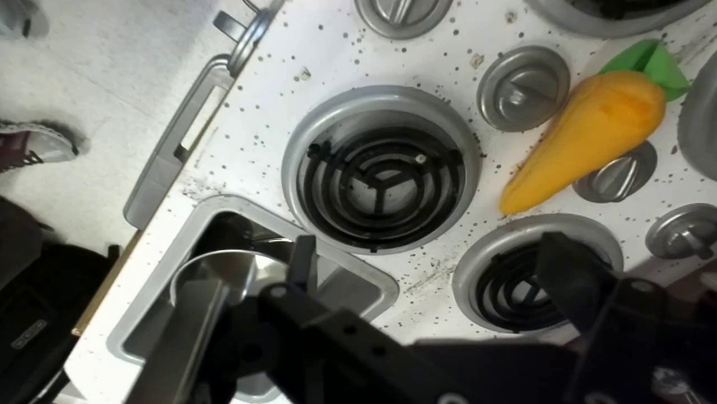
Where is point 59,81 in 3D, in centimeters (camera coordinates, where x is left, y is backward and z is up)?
(59.8, -82.2, 24.4)

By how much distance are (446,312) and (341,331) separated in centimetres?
31.5

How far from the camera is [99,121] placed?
2.864 feet

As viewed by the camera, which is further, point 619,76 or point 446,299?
point 446,299

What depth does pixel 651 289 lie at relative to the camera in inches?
4.20

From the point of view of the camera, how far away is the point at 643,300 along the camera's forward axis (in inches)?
3.93

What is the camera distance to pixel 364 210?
0.298 meters

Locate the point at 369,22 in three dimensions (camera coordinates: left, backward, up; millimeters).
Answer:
(-6, -227, 100)

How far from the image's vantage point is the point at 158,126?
0.880 m

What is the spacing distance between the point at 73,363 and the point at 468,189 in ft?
1.405

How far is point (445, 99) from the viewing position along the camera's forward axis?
10.15 inches

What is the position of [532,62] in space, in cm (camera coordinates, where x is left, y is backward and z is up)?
(-10.0, -23.8, 8.2)

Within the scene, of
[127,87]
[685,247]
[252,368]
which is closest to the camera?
[252,368]

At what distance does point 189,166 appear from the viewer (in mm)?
286

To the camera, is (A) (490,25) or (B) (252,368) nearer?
(B) (252,368)

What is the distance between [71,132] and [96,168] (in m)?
0.092

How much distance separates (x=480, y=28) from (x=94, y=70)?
840 millimetres

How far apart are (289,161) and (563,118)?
17.3cm

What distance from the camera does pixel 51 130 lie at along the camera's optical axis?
85.6 cm

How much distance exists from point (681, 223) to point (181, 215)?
377 millimetres

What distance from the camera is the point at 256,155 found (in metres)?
0.280

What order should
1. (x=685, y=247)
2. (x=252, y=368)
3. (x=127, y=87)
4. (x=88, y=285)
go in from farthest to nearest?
(x=88, y=285) → (x=127, y=87) → (x=685, y=247) → (x=252, y=368)

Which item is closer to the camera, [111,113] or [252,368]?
[252,368]
